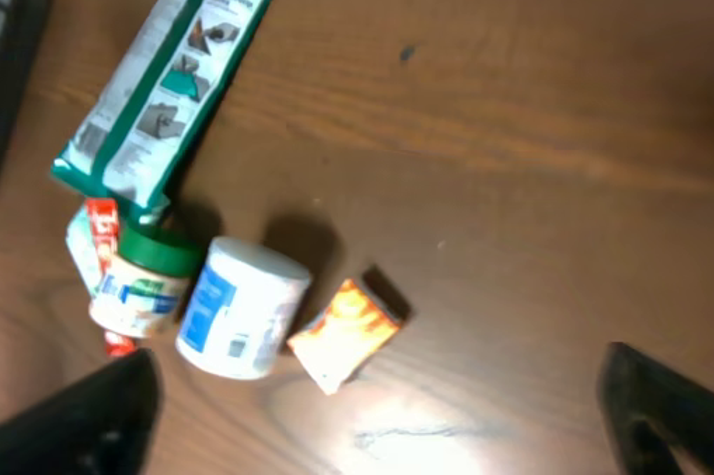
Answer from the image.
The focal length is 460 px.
Prompt: Moving from the orange packet @ <355, 325> to the green packet @ <140, 129>, does the horizontal pixel coordinate increase?
Response: No

Prompt: When the wrist drifts right in the image from above the green packet @ <140, 129>, is it going away from or toward the orange packet @ <355, 325>?
Response: Toward

